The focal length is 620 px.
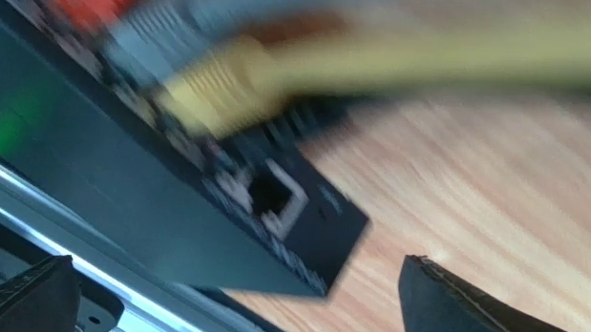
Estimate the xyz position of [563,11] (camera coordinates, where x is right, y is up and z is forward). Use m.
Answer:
(0.061, 0.035, 0.149)

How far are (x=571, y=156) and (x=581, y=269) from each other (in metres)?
0.05

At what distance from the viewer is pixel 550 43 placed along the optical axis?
0.15 m

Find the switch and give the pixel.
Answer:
(66,129)

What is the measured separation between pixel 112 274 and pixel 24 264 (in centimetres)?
4.1

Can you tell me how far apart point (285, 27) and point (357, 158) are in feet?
0.16

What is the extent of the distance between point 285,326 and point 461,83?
5.97 inches

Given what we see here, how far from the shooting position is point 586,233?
193mm

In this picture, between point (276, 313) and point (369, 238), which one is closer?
point (369, 238)

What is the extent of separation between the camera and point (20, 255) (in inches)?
10.89

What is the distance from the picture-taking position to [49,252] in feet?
0.92

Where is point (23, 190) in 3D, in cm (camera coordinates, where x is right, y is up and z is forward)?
(-11.9, -1.0, 25.8)

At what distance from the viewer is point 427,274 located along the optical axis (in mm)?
128

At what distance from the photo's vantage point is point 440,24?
0.16m

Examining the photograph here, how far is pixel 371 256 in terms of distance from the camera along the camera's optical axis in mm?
226

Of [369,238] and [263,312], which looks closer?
[369,238]

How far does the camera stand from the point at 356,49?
167 millimetres
